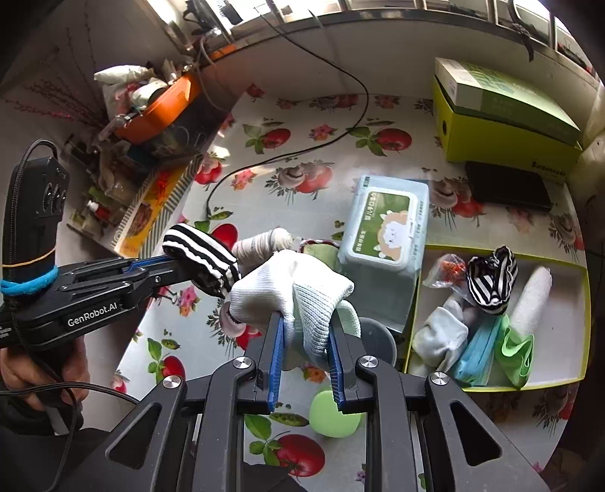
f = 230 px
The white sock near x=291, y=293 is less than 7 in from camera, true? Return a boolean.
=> True
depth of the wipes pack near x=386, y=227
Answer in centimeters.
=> 22 cm
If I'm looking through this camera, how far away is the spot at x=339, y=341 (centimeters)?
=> 9 cm
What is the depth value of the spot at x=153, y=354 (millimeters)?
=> 347 mm
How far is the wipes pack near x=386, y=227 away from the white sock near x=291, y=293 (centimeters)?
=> 15 cm
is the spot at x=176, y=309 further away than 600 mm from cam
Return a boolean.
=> False
